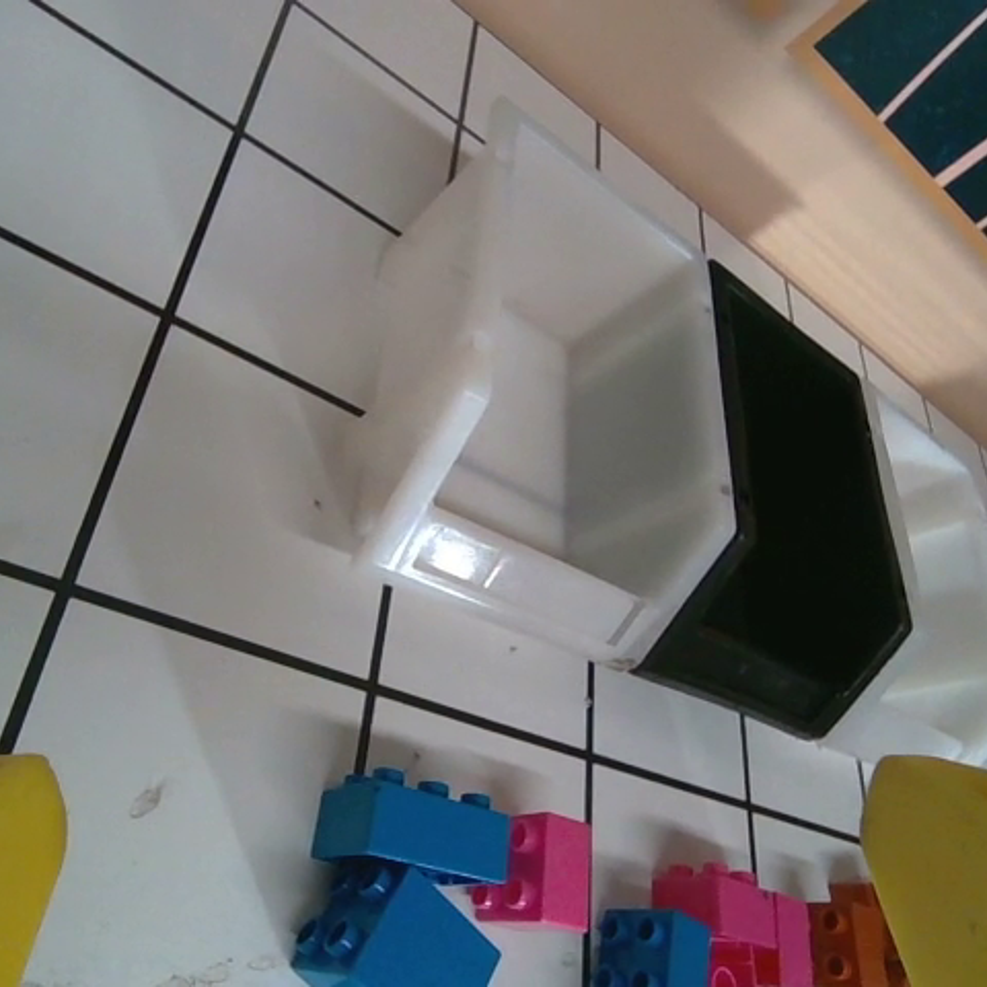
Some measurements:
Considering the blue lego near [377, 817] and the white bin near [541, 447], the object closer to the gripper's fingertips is the blue lego.
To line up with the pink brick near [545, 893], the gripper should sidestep right.
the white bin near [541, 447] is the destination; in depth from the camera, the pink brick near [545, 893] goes farther
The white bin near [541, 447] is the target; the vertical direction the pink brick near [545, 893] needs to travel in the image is up.
